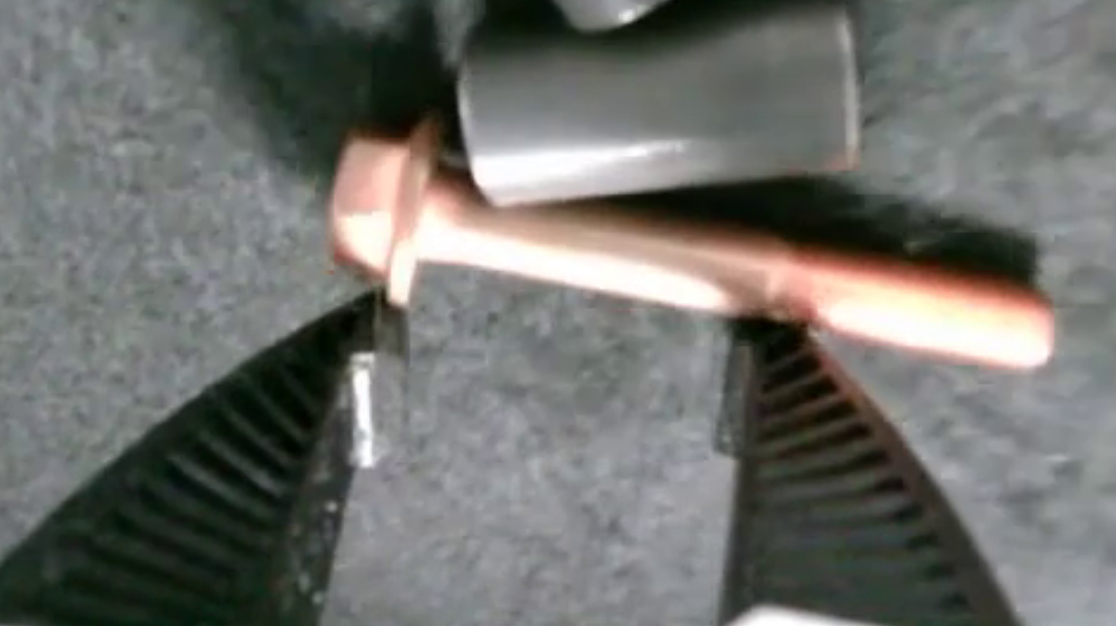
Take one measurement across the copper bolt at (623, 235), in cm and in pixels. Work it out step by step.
Physical size ~ 7.1 cm
Opposite edges: (331, 204), (976, 273)
Apparent size = sqrt((976 - 331)**2 + (273 - 204)**2) = 649 px
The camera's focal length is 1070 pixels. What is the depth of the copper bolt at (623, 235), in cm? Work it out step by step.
Distance from the camera = focal length * physical size / apparent size = 1070 * 7.1 / 649 = 11.7 cm
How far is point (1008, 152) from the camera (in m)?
0.108
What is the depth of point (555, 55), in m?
0.101
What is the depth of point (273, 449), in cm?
10.2
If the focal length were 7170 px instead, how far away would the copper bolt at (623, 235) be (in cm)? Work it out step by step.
Distance from the camera = focal length * physical size / apparent size = 7170 * 7.1 / 649 = 78.4 cm
